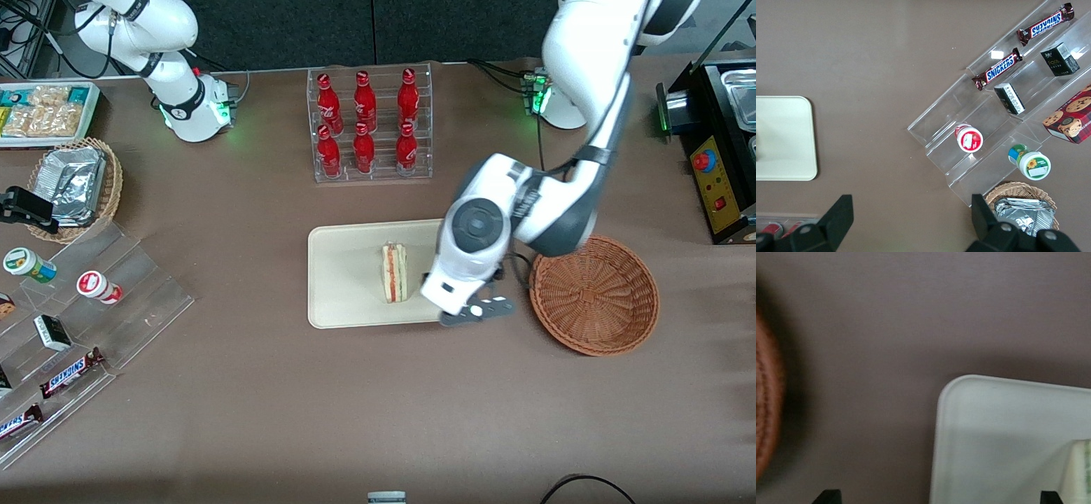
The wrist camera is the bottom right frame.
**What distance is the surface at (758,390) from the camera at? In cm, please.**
32.0 centimeters

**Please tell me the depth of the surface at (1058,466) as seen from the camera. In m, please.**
0.335 meters

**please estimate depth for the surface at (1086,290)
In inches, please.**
11.6 inches

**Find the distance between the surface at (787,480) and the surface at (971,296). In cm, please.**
29.4 centimeters

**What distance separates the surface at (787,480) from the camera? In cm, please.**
40.6 centimeters

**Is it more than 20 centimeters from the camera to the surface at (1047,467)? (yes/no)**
yes

